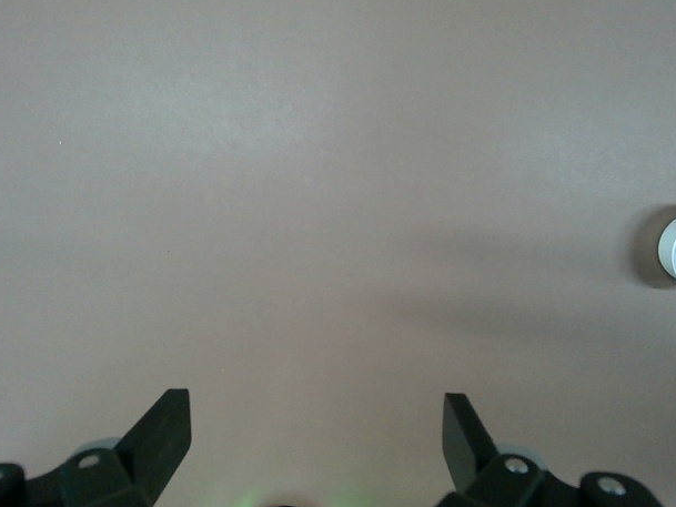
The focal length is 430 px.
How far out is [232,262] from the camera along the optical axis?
0.625 meters

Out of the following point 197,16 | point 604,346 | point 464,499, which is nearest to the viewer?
point 464,499

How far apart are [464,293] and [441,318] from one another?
0.050 m

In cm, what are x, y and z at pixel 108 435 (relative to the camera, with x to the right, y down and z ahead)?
(-36.7, 29.1, 68.6)

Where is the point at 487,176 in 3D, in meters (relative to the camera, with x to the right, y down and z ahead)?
(0.206, -0.105, 0.587)

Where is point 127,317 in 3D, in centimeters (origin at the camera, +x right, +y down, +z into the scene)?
(-31.7, 9.7, 64.8)

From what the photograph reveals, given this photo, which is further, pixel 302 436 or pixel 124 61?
pixel 302 436

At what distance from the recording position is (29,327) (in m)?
0.658

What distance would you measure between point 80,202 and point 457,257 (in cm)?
54.6

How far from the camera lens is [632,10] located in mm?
541

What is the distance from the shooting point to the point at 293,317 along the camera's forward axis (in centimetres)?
63.6

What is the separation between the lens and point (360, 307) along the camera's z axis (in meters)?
0.629

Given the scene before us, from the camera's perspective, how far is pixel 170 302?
25.22 inches

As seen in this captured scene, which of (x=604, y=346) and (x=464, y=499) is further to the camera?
(x=604, y=346)

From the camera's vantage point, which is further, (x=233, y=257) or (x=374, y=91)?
(x=233, y=257)

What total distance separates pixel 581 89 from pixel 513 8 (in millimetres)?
138

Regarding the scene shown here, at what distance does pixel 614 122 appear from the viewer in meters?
0.567

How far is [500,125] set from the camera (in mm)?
575

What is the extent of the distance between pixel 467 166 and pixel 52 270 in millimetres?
621

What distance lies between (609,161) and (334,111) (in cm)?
38.0

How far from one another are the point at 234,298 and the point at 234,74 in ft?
1.025

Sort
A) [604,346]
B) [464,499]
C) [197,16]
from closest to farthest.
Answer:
[464,499] < [197,16] < [604,346]

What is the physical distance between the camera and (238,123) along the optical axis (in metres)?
0.590
